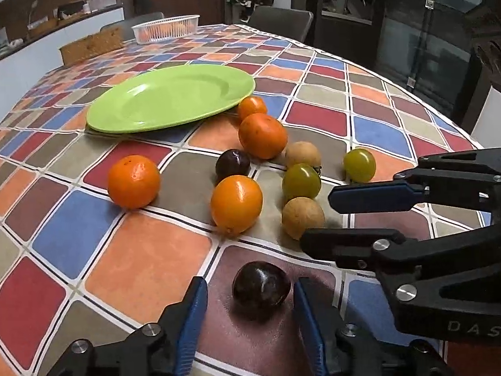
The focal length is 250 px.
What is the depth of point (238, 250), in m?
0.150
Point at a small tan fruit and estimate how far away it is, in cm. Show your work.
Position in the image: (301, 213)
Endpoints: (282, 225), (320, 207)
Apparent size = √((320 − 282)² + (225 − 207)²) = 42 px
Actual size ≈ 2.5 cm
Depth = focal length × actual size ÷ apparent size = 250 × 2.5 ÷ 42 = 14.9 cm
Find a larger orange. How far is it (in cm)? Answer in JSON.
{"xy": [134, 179], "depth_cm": 15.0}
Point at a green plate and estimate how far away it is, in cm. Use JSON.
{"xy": [172, 96], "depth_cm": 29.1}
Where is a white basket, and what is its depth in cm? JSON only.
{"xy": [179, 26], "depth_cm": 66.8}
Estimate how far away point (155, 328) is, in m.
0.076
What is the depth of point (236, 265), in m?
0.143
